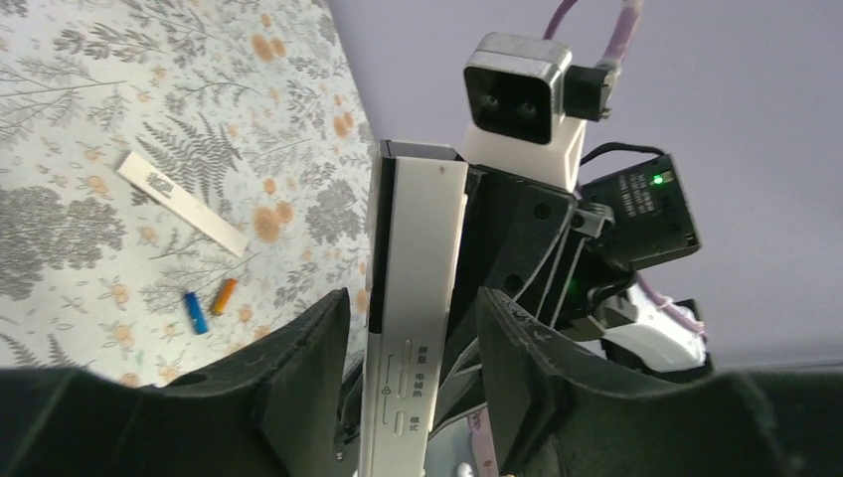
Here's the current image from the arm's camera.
With respect to the fingertips, the orange battery at (227, 290) shows up on the left side of the frame.
From the camera's view, the blue battery at (194, 308) is located, with respect to the hand, on the left.
